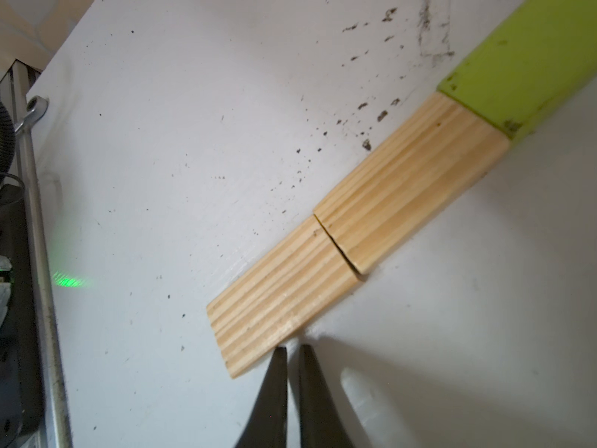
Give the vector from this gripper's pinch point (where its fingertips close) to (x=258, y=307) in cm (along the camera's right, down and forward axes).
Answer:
(-1.3, -1.7, 0.7)

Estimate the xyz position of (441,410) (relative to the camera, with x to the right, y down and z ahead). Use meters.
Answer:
(0.044, 0.054, 0.081)

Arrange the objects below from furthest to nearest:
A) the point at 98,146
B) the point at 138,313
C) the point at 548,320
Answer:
1. the point at 98,146
2. the point at 138,313
3. the point at 548,320

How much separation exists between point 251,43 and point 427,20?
9.3cm

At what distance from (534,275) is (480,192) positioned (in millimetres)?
28

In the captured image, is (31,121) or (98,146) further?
(31,121)

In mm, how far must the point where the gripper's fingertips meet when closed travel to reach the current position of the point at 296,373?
6

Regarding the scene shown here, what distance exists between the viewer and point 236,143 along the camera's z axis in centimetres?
13.3

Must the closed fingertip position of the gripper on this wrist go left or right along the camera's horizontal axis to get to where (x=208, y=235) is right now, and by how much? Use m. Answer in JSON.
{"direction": "left", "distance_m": 0.043}

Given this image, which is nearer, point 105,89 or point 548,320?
point 548,320

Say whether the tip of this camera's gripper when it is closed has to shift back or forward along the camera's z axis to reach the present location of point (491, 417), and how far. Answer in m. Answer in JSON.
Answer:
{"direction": "back", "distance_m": 0.020}

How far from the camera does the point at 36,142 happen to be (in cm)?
23.1

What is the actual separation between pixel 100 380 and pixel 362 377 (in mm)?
143

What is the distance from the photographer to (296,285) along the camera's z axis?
98 millimetres

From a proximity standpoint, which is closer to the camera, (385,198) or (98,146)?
(385,198)

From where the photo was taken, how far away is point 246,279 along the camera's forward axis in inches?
4.18

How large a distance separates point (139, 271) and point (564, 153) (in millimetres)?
190

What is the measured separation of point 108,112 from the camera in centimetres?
19.0

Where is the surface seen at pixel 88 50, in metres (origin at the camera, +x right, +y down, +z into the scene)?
(-0.202, -0.155, 0.230)

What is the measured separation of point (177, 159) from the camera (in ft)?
0.487

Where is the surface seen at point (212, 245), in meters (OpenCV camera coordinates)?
(-0.043, 0.010, 0.124)

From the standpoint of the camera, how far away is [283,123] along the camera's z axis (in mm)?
124

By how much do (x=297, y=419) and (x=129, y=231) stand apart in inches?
5.31

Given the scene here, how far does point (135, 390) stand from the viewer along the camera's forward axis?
0.410ft

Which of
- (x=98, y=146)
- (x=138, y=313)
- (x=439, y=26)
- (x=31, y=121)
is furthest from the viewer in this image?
(x=31, y=121)

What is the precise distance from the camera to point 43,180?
0.208m

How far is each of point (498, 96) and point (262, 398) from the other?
0.366 feet
